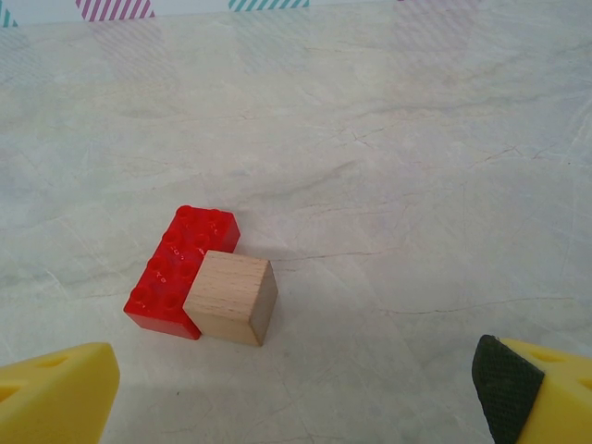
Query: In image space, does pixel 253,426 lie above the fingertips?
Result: No.
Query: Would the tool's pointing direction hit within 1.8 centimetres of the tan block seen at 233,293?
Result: no
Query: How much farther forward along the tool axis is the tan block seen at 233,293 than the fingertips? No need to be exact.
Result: It's 2 inches.
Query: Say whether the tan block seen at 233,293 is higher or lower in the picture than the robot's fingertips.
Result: In the picture, the tan block seen at 233,293 appears higher than the robot's fingertips.
